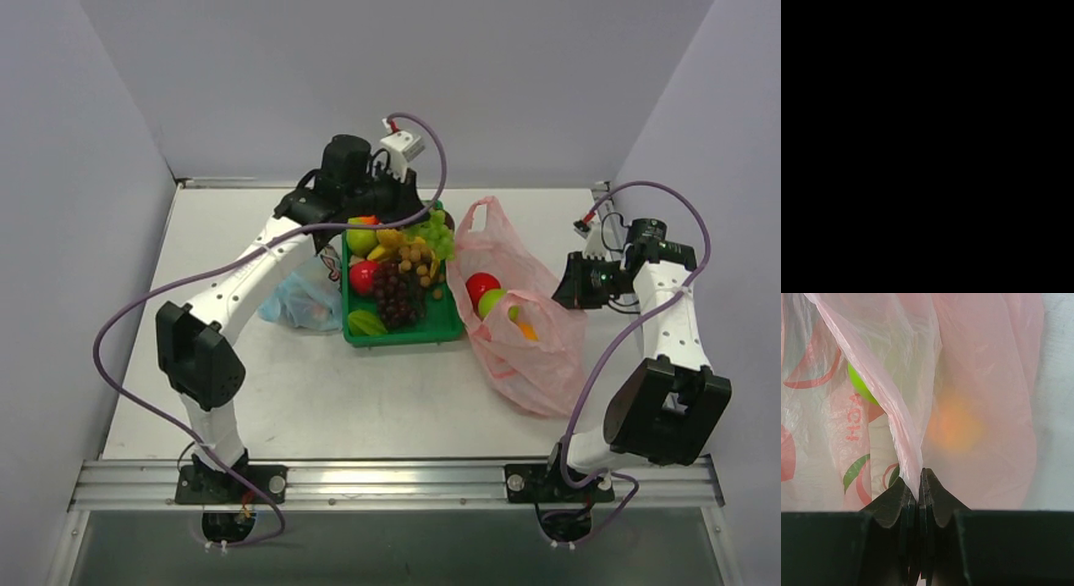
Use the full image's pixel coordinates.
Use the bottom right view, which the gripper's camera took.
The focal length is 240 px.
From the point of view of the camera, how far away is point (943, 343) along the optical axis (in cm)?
27.7

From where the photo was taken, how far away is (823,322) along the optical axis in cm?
22.5

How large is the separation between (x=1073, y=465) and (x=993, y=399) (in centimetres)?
10.9

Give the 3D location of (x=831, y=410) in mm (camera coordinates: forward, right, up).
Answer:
(242, -98, 30)

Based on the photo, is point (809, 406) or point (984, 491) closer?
point (809, 406)

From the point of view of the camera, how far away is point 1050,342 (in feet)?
0.768

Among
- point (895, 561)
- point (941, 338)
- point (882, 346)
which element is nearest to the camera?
point (895, 561)

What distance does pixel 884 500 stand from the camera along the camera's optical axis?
0.088m

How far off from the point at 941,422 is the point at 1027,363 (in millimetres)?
117

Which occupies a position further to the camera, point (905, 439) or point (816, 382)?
point (816, 382)

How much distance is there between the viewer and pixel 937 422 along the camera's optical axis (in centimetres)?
30.9

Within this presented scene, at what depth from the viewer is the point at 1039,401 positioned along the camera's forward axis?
9.97 inches

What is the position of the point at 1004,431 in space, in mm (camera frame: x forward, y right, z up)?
(277, 88, 9)

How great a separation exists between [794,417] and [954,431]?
180mm

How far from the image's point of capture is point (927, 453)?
32.7 centimetres

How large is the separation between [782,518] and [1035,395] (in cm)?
26.4

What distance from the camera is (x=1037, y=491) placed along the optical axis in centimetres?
28.0

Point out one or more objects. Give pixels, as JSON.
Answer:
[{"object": "bag", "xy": [908, 384]}]
